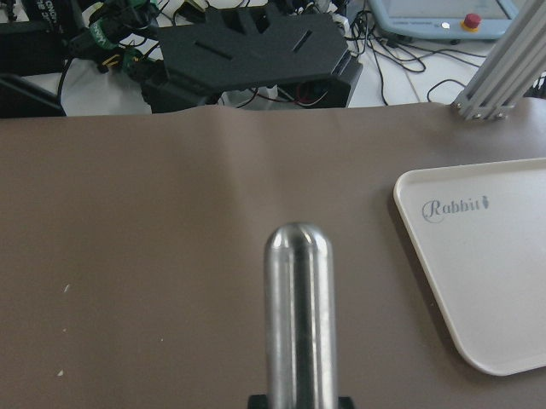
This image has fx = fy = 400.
Which sits further from the lens, the spot at pixel (465, 228) or the spot at pixel (195, 274)?
the spot at pixel (465, 228)
Which sits further from the lens, the spot at pixel (265, 210) or the spot at pixel (279, 14)?
the spot at pixel (279, 14)
Which sits further from the lens, the spot at pixel (537, 45) or the spot at pixel (95, 340)?
the spot at pixel (537, 45)
From the camera, how far is the spot at pixel (249, 291)?
36.4 centimeters
If you stretched a string from the spot at pixel (465, 228) straight to the spot at pixel (265, 210), how long would it be?
21.7 centimeters
